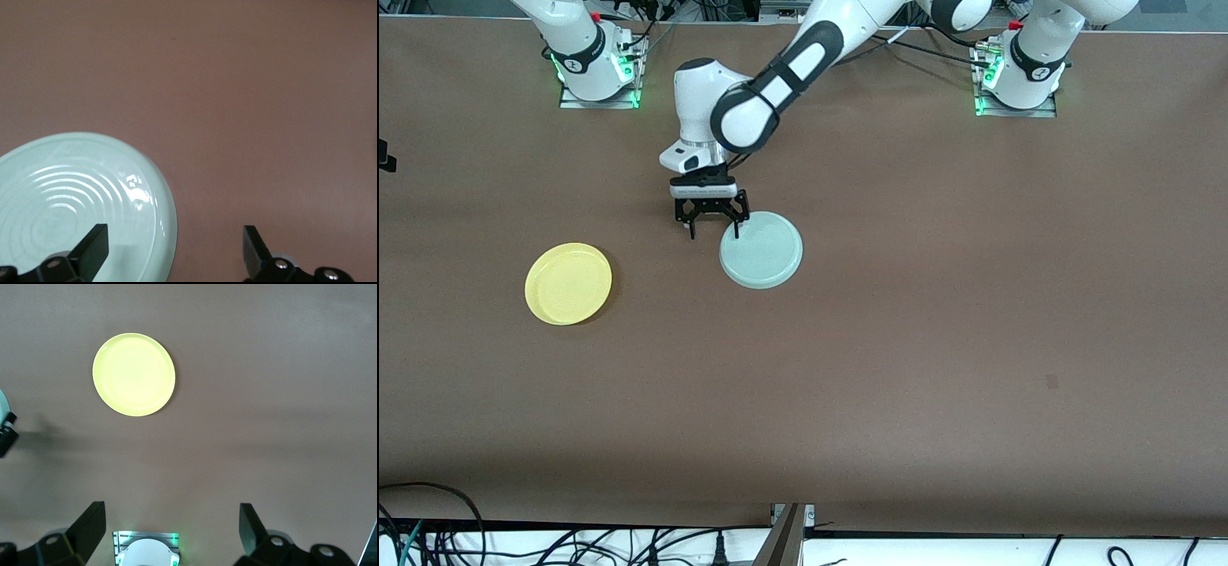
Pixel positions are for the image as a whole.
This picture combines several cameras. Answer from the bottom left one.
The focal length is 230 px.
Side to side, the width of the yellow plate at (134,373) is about 18.7 centimeters.
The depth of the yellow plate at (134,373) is 52.5 centimeters.
